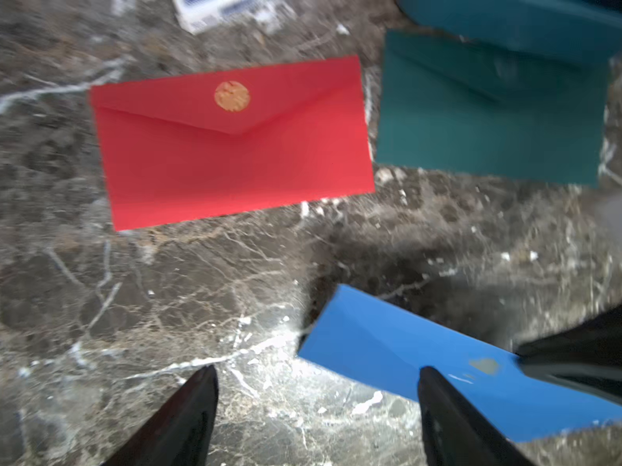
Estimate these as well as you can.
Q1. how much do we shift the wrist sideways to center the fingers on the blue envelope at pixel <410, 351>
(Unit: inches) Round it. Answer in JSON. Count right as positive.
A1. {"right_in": 3}

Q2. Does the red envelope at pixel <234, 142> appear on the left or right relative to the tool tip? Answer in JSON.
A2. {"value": "left"}

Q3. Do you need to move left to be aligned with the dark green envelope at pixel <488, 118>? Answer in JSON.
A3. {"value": false}

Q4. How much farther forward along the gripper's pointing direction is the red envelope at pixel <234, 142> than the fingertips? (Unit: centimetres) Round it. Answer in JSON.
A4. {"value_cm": 17}

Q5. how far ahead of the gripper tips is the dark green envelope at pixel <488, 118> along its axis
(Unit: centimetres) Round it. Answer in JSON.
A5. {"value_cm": 20}

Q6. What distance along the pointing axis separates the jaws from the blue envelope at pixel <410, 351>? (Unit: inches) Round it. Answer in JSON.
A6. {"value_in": 3}

